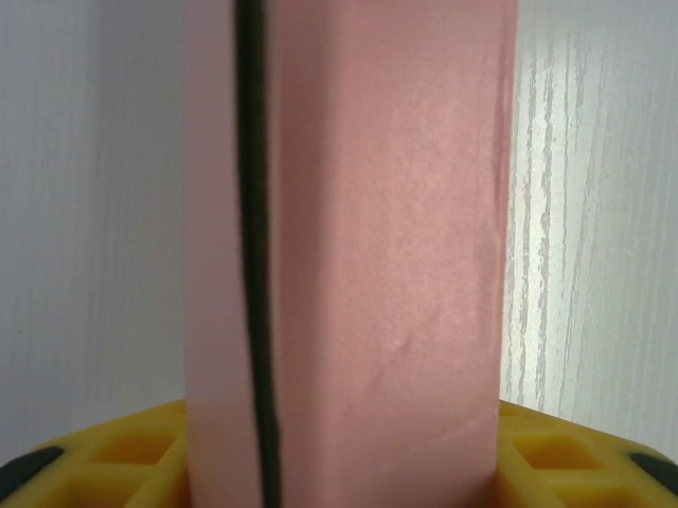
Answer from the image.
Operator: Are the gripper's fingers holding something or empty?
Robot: They appear to be on either side of a pink object, as if holding it.
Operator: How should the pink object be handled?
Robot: Grip it gently from its two long sides so that it isn't crushed or creased.
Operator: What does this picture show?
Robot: A long pink object with a dark line running along it sits between two yellow gripper fingers, above a pale surface with a wood-like grain.
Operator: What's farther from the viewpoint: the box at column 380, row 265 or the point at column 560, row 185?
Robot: the point at column 560, row 185
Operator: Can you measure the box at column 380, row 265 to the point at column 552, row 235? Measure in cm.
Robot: around 12 cm
